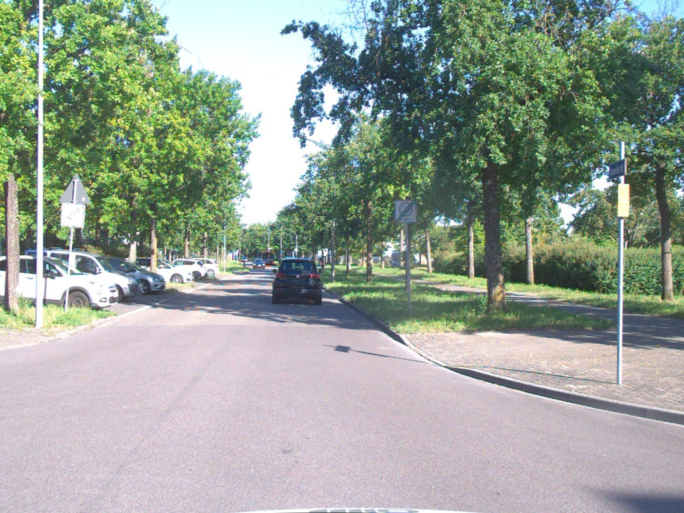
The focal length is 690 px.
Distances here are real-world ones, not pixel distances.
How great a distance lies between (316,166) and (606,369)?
2917 cm

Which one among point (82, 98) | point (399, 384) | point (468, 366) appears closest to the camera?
point (399, 384)

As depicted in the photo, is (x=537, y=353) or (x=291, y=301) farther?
(x=291, y=301)

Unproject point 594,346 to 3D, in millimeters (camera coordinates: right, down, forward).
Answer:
(4546, 1543, 12549)

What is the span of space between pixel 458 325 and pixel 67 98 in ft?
41.8

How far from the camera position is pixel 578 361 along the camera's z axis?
11.0 metres

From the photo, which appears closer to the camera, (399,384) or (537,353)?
(399,384)

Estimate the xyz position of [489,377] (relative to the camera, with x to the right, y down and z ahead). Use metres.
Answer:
(2.11, 1.65, 9.93)

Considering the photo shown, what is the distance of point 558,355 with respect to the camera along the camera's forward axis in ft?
38.3

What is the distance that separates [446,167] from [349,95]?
4.55 metres

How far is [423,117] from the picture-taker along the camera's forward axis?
16478 mm

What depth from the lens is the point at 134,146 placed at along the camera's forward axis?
106 ft

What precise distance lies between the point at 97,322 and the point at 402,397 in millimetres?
11402

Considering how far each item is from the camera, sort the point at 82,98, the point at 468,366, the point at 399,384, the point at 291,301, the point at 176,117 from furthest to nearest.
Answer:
the point at 176,117 → the point at 291,301 → the point at 82,98 → the point at 468,366 → the point at 399,384

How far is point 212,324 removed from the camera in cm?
1730

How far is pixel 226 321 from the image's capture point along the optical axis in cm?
1782

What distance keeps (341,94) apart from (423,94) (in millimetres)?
2252

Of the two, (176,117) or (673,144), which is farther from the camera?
(176,117)

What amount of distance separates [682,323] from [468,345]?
618 centimetres

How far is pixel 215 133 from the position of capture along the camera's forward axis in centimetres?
3351

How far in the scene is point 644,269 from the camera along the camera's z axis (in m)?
32.4

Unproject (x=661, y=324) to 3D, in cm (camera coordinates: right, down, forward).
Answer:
(728, 148, 1590)

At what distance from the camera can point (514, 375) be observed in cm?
967
